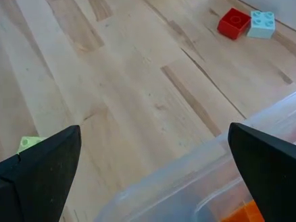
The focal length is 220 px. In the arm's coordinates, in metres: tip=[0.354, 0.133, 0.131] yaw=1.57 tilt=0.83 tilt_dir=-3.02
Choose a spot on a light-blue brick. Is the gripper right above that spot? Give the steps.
Light-blue brick: pixel (261, 23)
Spot straight below the gripper: (167, 176)
Error right in the image: about 0.140 m
Error up in the image: about 0.197 m
Image right, in the arm's axes = (cos(yaw), sin(yaw)) = (cos(1.57), sin(1.57)) = (0.001, 1.000)
Image up, in the arm's axes = (-sin(yaw), cos(yaw)) = (-1.000, 0.001)
Move = error right * image right + error up * image up = 0.140 * (0.001, 1.000) + 0.197 * (-1.000, 0.001) = (-0.197, 0.140) m
Goal = tip + move = (0.354, 0.133) + (-0.197, 0.140) = (0.157, 0.273) m
Distance to move = sqrt((-0.197)^2 + 0.140^2) = 0.242 m
Lined up (within 0.02 m)? 0.242 >= 0.02, so no
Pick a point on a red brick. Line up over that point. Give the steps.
Red brick: pixel (234, 23)
Spot straight below the gripper: (167, 176)
Error right in the image: about 0.103 m
Error up in the image: about 0.198 m
Image right, in the arm's axes = (cos(yaw), sin(yaw)) = (cos(1.57), sin(1.57)) = (0.001, 1.000)
Image up, in the arm's axes = (-sin(yaw), cos(yaw)) = (-1.000, 0.001)
Move = error right * image right + error up * image up = 0.103 * (0.001, 1.000) + 0.198 * (-1.000, 0.001) = (-0.198, 0.103) m
Goal = tip + move = (0.354, 0.133) + (-0.198, 0.103) = (0.156, 0.236) m
Distance to move = sqrt((-0.198)^2 + 0.103^2) = 0.223 m
Lined up before the move (within 0.02 m)? 0.223 >= 0.02, so no
